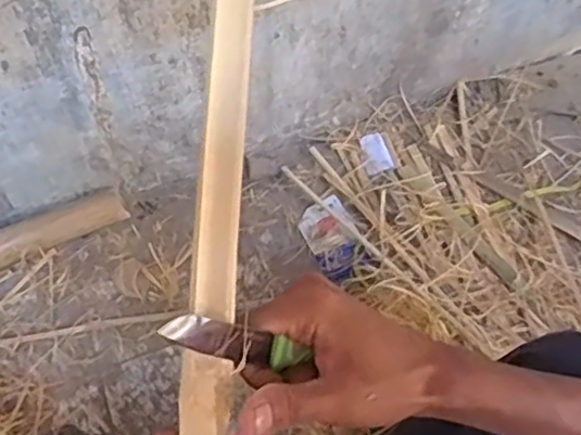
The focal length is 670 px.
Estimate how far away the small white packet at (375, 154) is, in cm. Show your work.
Endpoints: (370, 133), (383, 173)
Actual size ≈ 7.8 cm
Size in pixels = √((383 − 370)² + (173 − 133)²) = 42 px
Depth = focal length × actual size / size in pixels = 670 × 7.8 / 42 = 124.4 cm
